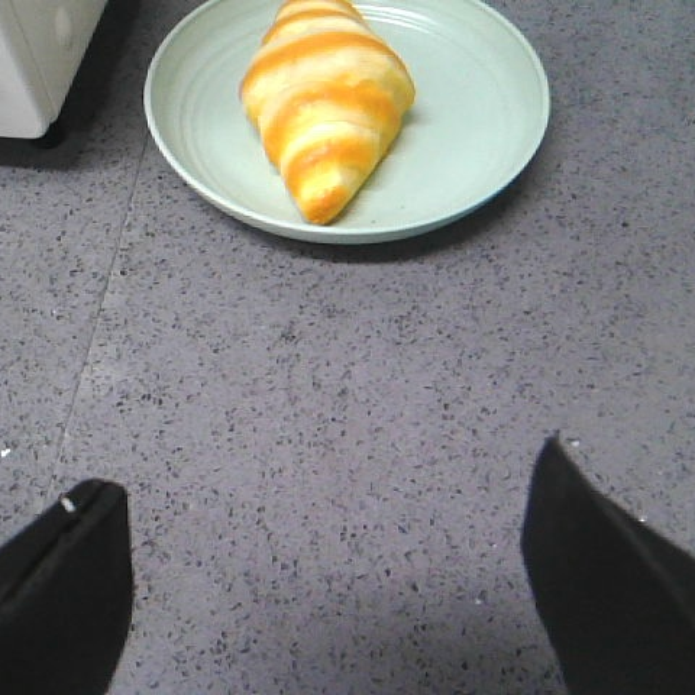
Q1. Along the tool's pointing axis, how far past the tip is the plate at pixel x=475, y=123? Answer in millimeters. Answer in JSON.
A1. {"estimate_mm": 281}

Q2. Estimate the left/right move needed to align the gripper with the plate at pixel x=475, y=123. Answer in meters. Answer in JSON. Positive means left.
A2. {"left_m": -0.080}

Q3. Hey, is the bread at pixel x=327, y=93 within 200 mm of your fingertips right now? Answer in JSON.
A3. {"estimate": false}

